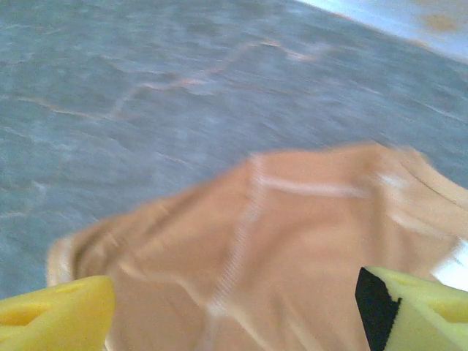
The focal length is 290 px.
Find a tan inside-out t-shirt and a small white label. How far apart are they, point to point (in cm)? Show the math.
Tan inside-out t-shirt: pixel (246, 261), depth ~ 21.1 cm
Small white label: pixel (450, 272), depth ~ 21.3 cm
Gap across the image ~ 15.3 cm
Depth gap = 21.3 - 21.1 = 0.2 cm
Distance = sqrt(gap across the image**2 + depth gap**2) = sqrt(15.3**2 + 0.2**2) = 15.3 cm
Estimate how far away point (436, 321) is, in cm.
6.1
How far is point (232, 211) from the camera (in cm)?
21.8
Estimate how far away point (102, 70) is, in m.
0.238
